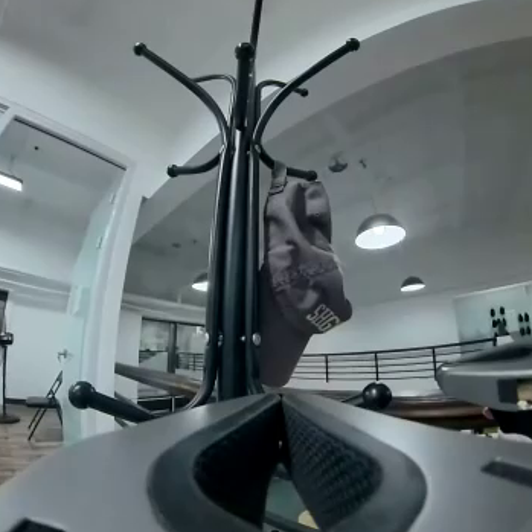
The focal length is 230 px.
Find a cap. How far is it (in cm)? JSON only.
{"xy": [296, 273], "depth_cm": 23.6}
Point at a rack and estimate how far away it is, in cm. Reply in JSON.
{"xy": [235, 215], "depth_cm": 24.7}
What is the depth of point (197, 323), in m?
5.43
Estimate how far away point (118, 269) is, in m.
1.26
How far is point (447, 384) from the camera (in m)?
0.16
